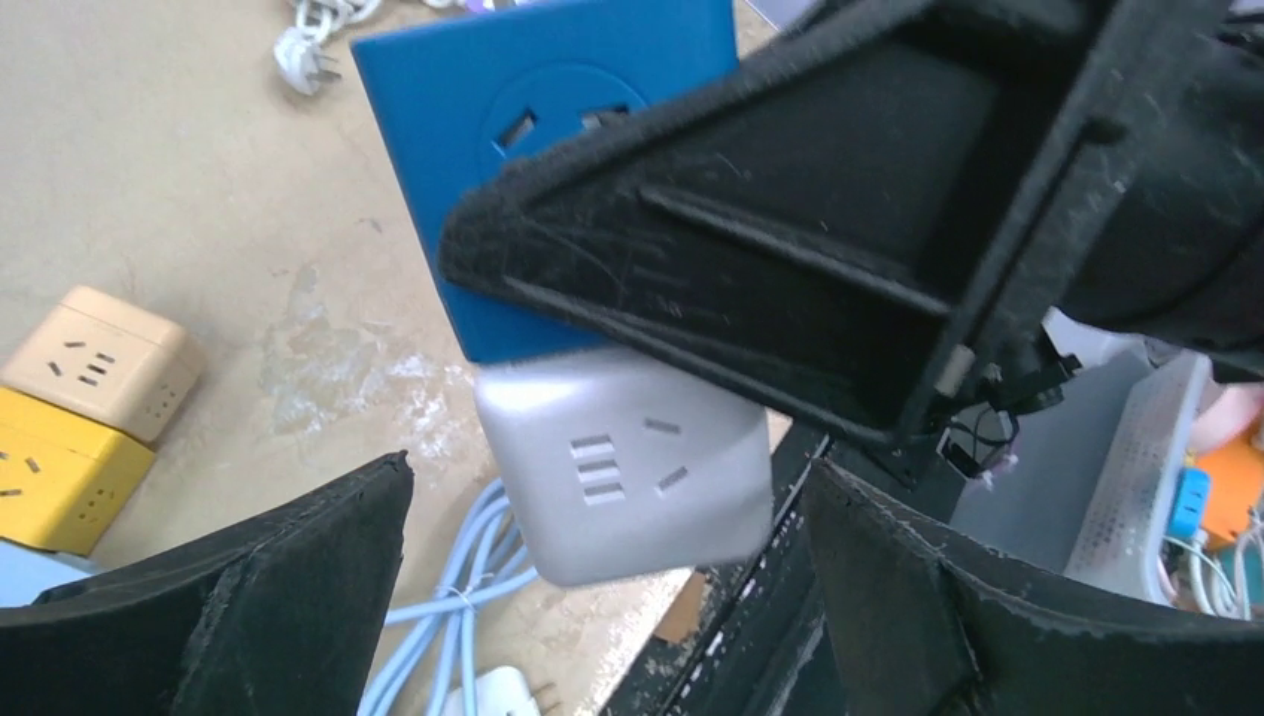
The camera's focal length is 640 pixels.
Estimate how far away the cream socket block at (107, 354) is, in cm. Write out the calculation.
True span ≈ 5.8 cm
Edge pixels: (82, 415), (129, 304)
Span in pixels = sqrt((129 - 82)^2 + (415 - 304)^2) = 121 px
Distance from the camera = focal length * true span / span in pixels = 640 * 5.8 / 121 = 30.7 cm
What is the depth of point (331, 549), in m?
0.105
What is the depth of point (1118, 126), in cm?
8.1
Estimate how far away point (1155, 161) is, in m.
0.106
